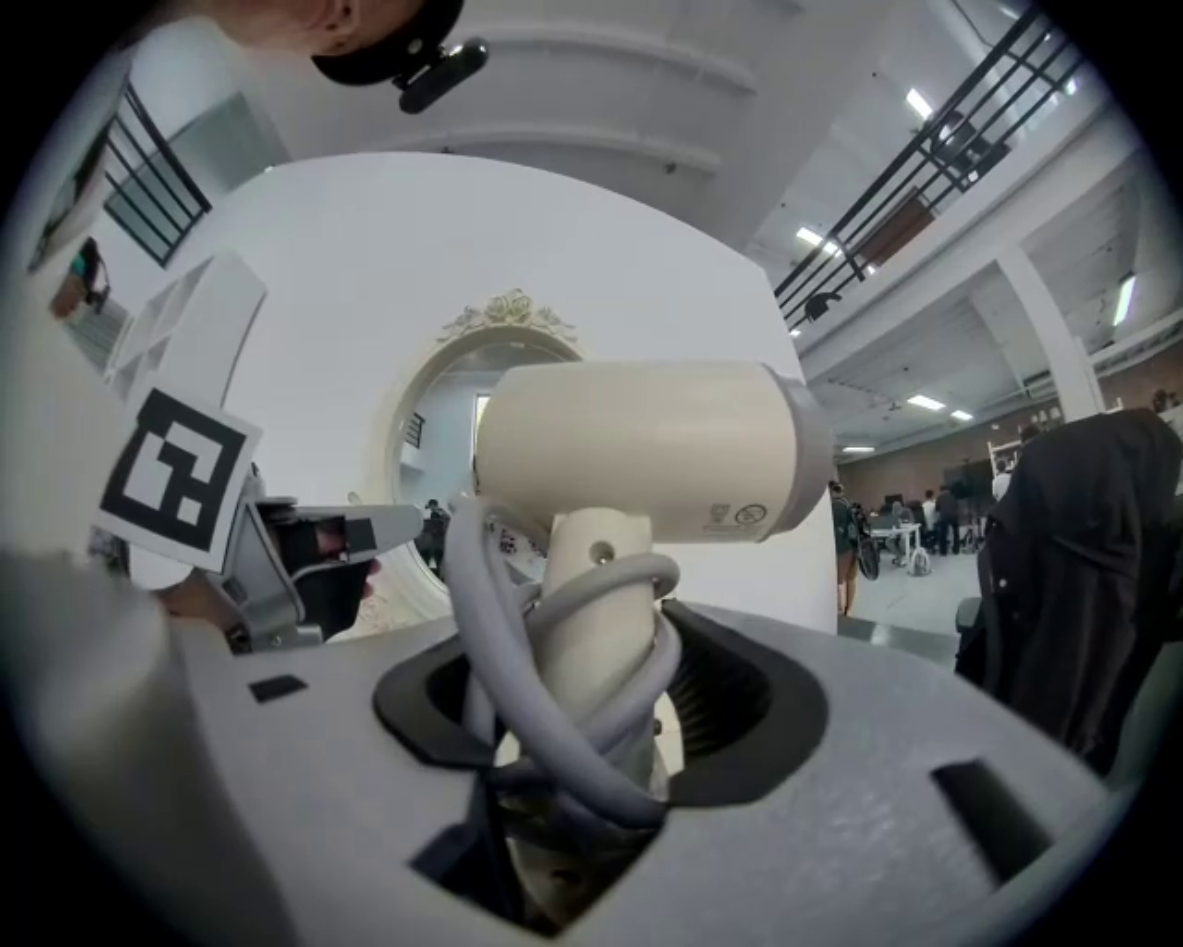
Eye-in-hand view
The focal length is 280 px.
- How much jaw opening does the barrel near (638,452) require?
A) 29.9 cm
B) 14.1 cm
C) 6.6 cm
D) 3.1 cm
- C)
